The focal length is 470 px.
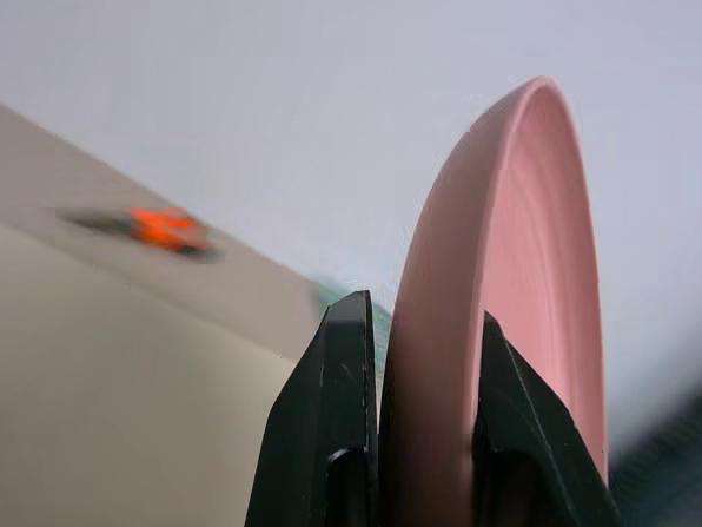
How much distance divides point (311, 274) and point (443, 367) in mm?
606

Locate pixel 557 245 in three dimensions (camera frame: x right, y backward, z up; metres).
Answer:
(0.094, -0.211, 0.008)

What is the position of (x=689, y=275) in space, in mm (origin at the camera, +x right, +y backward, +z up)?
(606, -817, -21)

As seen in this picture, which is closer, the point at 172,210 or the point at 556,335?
the point at 556,335

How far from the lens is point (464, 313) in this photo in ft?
0.217

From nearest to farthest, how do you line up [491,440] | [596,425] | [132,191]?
[491,440]
[596,425]
[132,191]

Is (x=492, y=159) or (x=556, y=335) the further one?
(x=556, y=335)

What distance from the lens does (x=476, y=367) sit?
0.210 feet

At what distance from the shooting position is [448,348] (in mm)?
66

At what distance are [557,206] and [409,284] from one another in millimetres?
144

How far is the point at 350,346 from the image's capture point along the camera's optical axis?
0.236 ft

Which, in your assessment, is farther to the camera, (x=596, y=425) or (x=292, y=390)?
(x=596, y=425)

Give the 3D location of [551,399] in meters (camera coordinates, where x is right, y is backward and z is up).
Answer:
(0.029, -0.066, -0.020)

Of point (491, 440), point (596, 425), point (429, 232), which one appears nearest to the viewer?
point (491, 440)

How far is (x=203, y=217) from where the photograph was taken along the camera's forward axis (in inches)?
23.22

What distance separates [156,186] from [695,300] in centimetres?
93.0

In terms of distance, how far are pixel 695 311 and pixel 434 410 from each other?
1021 mm

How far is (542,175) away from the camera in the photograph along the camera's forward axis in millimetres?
182

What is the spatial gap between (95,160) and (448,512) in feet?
1.844

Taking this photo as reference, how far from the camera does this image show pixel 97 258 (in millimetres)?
372

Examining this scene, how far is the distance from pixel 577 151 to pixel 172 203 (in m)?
0.495

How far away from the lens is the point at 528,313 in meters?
0.204

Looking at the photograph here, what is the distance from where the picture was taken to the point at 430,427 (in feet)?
0.214
